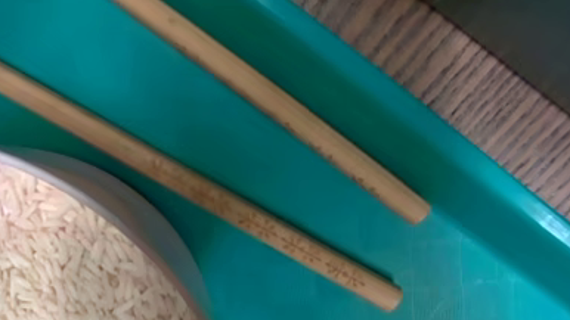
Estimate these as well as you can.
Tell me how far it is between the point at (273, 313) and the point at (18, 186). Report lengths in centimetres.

7.4 centimetres

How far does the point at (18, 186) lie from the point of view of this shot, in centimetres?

10.8 centimetres

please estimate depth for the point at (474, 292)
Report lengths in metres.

0.128 metres

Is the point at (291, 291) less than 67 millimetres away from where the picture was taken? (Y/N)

N

